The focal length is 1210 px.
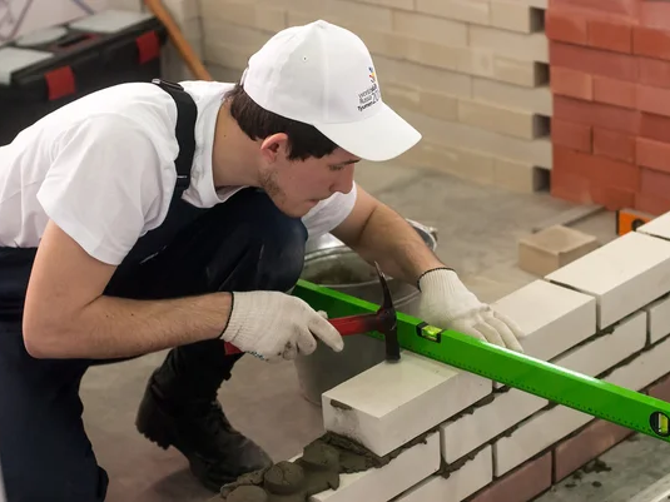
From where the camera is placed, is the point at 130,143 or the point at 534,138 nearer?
the point at 130,143

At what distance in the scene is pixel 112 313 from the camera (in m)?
2.27

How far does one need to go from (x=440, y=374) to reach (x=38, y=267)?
0.80 metres

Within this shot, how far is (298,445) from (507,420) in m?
0.64

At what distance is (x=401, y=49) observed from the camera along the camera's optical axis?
456cm

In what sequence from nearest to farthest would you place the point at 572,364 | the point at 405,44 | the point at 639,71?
the point at 572,364 < the point at 639,71 < the point at 405,44

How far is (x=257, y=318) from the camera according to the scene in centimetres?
234

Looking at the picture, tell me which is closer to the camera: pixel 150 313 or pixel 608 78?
pixel 150 313

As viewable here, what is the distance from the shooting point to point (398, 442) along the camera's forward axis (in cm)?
232

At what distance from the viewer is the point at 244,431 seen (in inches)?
122

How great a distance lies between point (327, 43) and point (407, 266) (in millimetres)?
639

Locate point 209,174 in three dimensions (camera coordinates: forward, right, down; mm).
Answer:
(2359, -243, -148)

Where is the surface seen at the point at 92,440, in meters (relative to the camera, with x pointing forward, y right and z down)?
(3.10, -0.62, 0.48)

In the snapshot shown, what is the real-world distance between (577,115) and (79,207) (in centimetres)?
235

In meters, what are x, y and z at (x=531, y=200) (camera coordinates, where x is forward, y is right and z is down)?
(4.29, 0.70, -0.18)

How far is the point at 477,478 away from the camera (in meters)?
2.53

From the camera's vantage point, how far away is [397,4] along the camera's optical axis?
4.49 m

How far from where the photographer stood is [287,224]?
2.62 m

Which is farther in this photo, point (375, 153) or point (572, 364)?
point (572, 364)

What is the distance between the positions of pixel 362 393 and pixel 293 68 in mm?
639

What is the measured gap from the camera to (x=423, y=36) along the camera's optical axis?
14.6 ft

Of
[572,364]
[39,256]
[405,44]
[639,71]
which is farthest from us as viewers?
[405,44]

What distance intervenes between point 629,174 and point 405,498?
1.98 m
